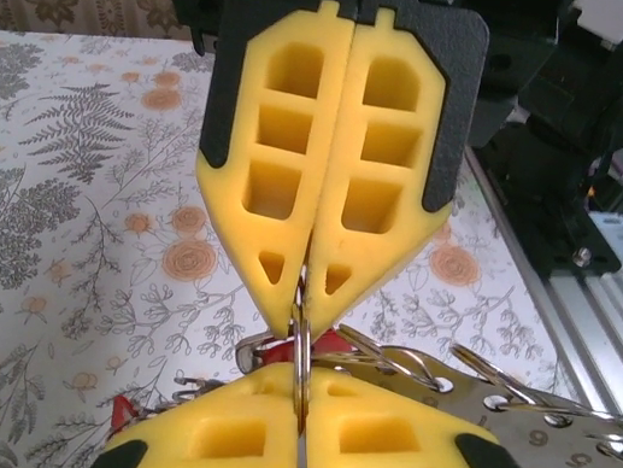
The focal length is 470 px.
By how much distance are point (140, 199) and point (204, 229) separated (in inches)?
2.50

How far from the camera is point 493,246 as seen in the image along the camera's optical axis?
0.391 metres

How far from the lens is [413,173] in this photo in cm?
9.3

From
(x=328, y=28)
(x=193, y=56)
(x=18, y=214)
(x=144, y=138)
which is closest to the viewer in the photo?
(x=328, y=28)

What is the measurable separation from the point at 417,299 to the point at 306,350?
0.888 ft

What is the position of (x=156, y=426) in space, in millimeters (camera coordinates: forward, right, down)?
(69, -23, 28)

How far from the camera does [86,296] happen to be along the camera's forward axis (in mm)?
314

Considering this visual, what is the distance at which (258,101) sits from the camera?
9.2cm

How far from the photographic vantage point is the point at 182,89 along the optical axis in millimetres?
494

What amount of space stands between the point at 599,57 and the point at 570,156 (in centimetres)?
8.6

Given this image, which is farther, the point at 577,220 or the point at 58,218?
the point at 577,220

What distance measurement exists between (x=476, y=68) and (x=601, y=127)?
303 millimetres

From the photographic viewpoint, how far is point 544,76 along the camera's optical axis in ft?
1.149

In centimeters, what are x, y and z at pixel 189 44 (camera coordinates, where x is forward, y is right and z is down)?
(56.1, -15.0, -23.3)

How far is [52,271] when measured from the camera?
1.060 ft

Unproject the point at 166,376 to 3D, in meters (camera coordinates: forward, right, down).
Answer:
(0.284, -0.088, 0.087)

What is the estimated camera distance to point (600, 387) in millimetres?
317

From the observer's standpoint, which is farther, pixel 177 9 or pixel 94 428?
pixel 94 428

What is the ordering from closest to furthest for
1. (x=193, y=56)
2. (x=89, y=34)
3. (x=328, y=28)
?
(x=328, y=28) → (x=193, y=56) → (x=89, y=34)

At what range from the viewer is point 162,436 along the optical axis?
6.6 centimetres

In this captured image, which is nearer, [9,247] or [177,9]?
[177,9]

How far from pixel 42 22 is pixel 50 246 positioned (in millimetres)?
415

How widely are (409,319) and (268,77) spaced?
0.269m
